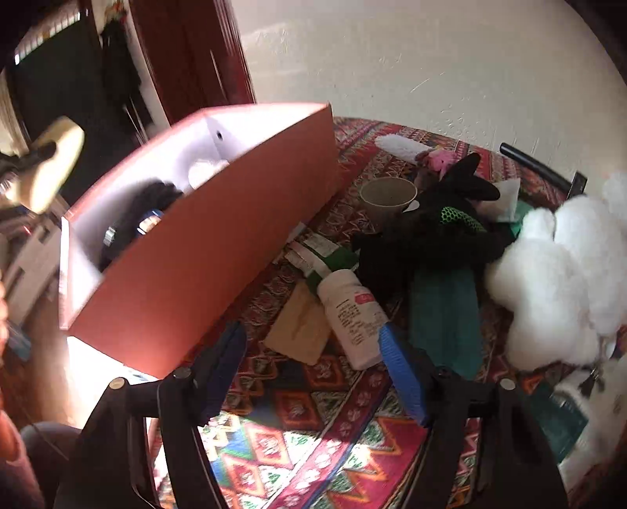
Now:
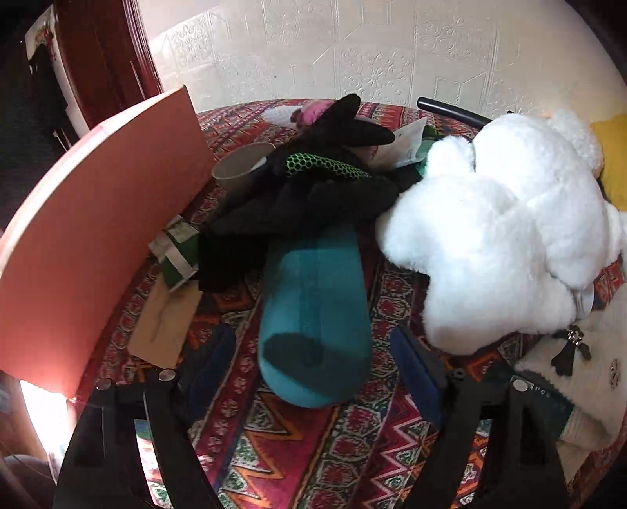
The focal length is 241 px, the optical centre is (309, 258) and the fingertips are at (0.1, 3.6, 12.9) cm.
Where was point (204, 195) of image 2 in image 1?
[329, 209]
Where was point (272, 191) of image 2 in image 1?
[430, 233]
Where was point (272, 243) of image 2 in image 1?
[417, 274]
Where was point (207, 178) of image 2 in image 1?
[332, 193]
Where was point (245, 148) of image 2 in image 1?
[379, 179]
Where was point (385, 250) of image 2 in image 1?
[490, 289]
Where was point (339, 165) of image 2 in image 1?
[472, 220]
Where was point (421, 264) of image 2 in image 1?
[512, 305]
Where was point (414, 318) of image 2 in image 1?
[498, 341]
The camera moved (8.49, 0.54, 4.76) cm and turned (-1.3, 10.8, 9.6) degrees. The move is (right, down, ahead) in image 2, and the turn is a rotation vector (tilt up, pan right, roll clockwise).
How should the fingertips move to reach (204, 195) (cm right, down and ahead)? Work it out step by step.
Match in image 1: (329, 209)
Lens distortion: too large to triangulate
Depth by eye ≈ 26.8 cm
Right of the camera ≈ -12.9 cm
Down from the camera ≈ -7.7 cm
From the fingertips = (right, down, depth) − fingertips = (-12.9, -7.7, 26.8) − (0.1, 3.6, 12.9) = (-13.0, -11.3, 13.9) cm
Between the fingers? no
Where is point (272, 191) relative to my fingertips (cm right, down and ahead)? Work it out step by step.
Match in image 1: (430, 233)
Lens distortion: too large to triangulate
Depth by eye ≈ 15.7 cm
Right of the camera ≈ -2.5 cm
Down from the camera ≈ -4.5 cm
From the fingertips = (right, down, depth) − fingertips = (-2.5, -4.5, 15.7) − (0.1, 3.6, 12.9) = (-2.6, -8.1, 2.8) cm
Between the fingers? no
